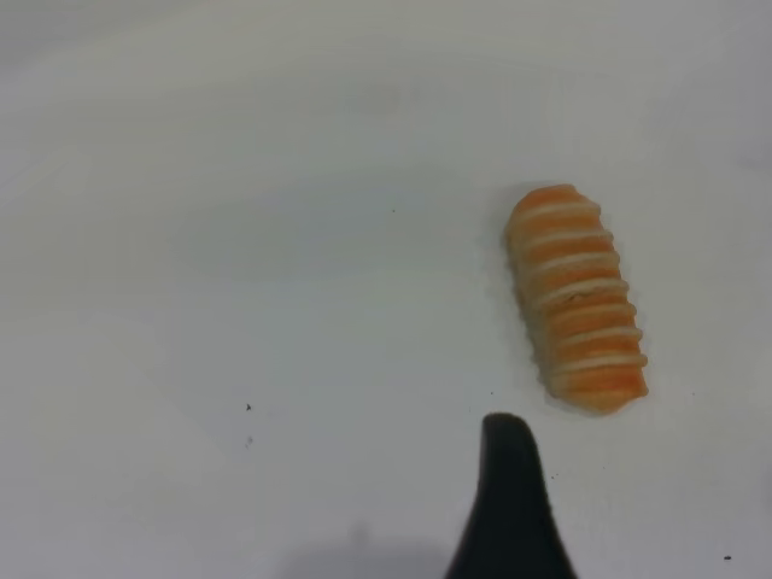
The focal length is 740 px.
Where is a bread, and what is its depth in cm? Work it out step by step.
Position in the image: (572, 288)
Opposite edges: (541, 188), (609, 412)
Size in pixels = sqrt((609 - 541)^2 + (412 - 188)^2) = 234 px
Actual size ≈ 14.7 cm
Depth = focal length * actual size / size in pixels = 740 * 14.7 / 234 = 46.5 cm
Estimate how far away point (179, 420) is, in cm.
45.9
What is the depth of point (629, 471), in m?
0.45
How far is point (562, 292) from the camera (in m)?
0.44
